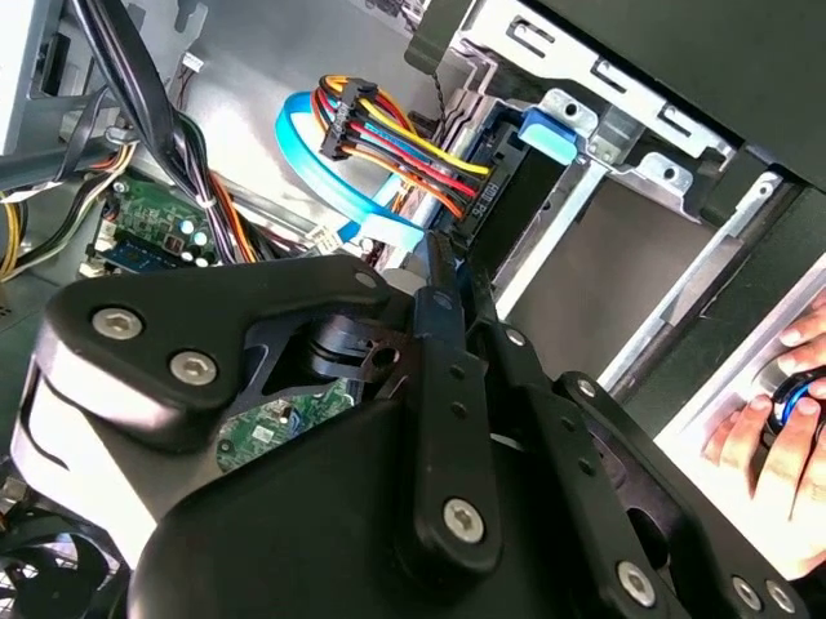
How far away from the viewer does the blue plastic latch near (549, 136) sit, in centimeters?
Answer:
about 14.3 cm
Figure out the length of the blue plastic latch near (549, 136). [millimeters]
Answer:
about 17 mm
